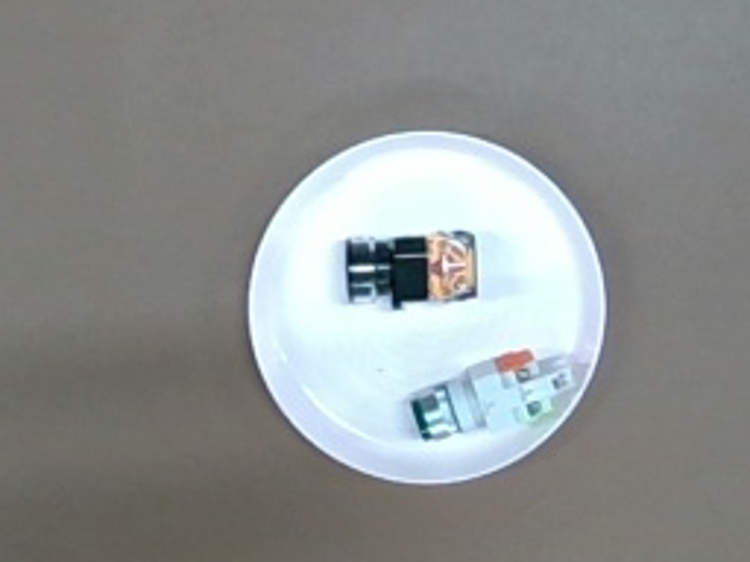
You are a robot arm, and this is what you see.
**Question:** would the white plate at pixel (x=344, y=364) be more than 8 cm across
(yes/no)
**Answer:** yes

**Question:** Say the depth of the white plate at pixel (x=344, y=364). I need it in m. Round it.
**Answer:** 0.61

